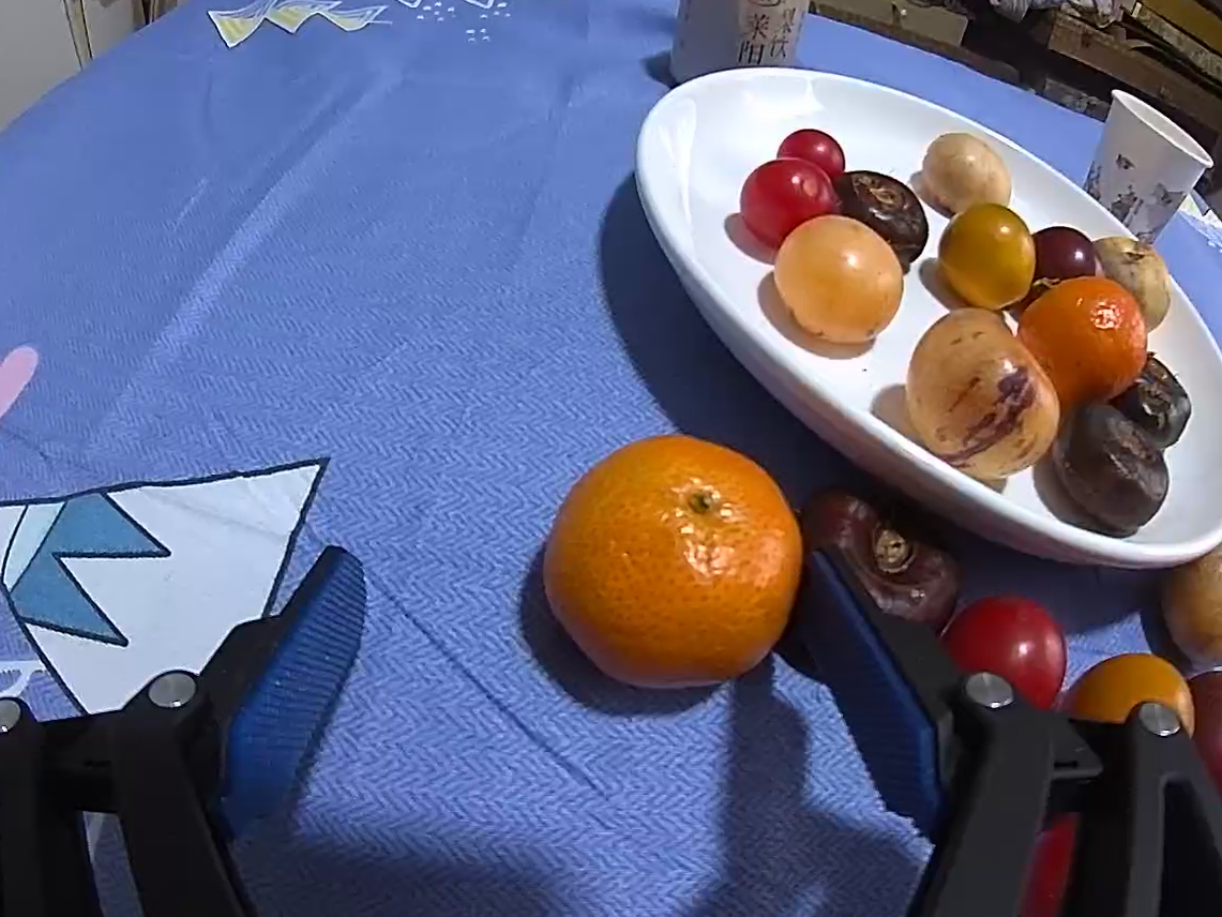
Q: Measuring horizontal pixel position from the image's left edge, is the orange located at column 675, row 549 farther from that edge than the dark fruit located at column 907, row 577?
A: no
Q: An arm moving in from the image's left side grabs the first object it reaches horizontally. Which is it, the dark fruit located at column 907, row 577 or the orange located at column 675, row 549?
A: the orange
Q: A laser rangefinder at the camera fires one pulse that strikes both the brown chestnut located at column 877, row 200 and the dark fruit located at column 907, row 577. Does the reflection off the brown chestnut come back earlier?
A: no
